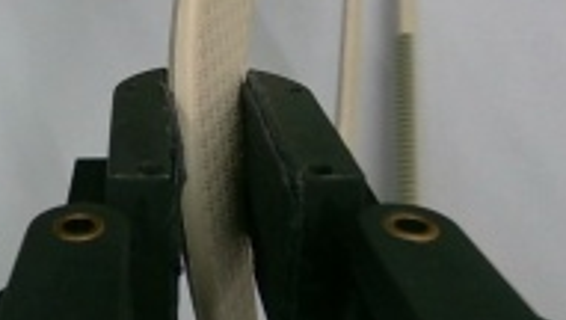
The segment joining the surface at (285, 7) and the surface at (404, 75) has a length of 0.048 m.
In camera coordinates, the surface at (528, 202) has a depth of 0.224 m.
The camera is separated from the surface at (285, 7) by 0.235 m.
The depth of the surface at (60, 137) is 0.186 m.
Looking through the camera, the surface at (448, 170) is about 0.221 m away.
